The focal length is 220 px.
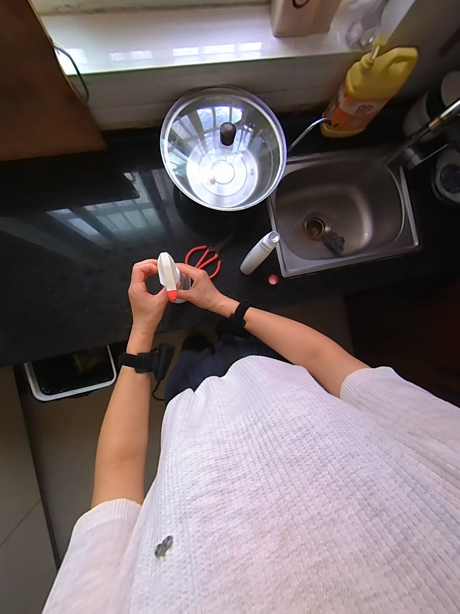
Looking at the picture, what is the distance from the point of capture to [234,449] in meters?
0.221

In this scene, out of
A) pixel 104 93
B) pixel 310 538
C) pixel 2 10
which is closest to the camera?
pixel 310 538

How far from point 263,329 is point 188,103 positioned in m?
0.602

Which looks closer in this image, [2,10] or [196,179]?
[2,10]

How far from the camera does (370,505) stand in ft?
0.493

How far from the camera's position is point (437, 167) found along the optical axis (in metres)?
0.740

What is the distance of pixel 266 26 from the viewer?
21.20 inches

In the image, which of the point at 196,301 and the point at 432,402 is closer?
the point at 432,402

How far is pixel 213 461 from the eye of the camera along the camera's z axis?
21.0cm

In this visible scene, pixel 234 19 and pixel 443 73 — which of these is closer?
pixel 234 19

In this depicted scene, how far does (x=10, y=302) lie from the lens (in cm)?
62.2

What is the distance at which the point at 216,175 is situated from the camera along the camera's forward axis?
2.142ft

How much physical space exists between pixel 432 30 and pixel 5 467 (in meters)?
2.182

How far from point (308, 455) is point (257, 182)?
27.28 inches

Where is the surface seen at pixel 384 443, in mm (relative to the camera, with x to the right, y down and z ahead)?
(127, 112, 181)

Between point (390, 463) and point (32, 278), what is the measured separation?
33.85 inches

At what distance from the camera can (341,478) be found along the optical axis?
168 mm

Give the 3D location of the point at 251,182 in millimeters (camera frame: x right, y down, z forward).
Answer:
(64, -381, 666)

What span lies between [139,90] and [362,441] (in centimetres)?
83.0

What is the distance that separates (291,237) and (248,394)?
74.5 cm

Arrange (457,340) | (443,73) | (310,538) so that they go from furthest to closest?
(457,340) > (443,73) > (310,538)

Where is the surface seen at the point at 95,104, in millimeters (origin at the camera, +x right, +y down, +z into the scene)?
(-337, -506, 544)

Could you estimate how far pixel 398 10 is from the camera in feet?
1.603
